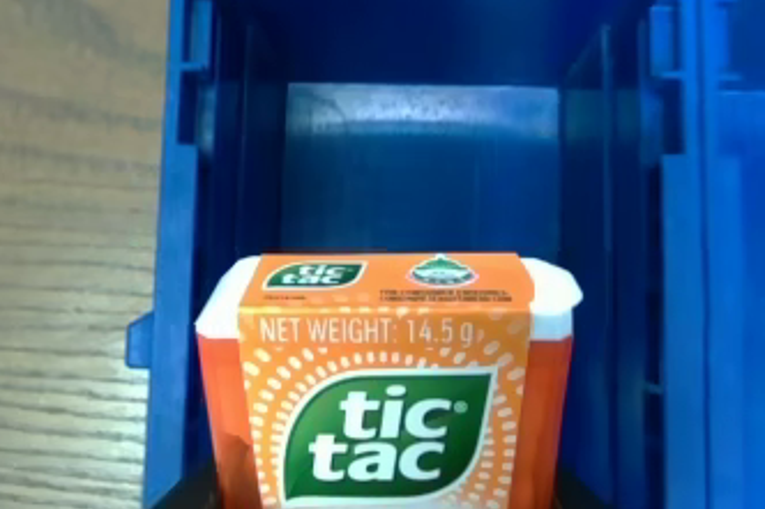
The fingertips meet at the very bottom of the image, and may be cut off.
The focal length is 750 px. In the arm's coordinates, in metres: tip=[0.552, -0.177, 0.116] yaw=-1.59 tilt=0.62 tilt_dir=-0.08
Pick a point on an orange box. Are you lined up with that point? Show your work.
Orange box: pixel (390, 358)
Going straight down, the gripper lands at: (373, 501)
Error right in the picture ≈ 0.001 m
Error up in the picture ≈ 0.019 m
Picture right, in the arm's axes = (cos(yaw), sin(yaw)) = (cos(-1.59), sin(-1.59)) = (-0.019, -1.000)
Picture up, in the arm's axes = (-sin(yaw), cos(yaw)) = (1.000, -0.019)
Move = error right × picture right + error up × picture up = 0.001 × (-0.019, -1.000) + 0.019 × (1.000, -0.019) = (0.019, -0.001) m
Target = tip + move = (0.552, -0.177) + (0.019, -0.001) = (0.571, -0.178) m
Length of the move = √(0.019² + (-0.001)²) = 0.019 m
Lined up (within 0.02 m)? 0.019 < 0.02, so yes
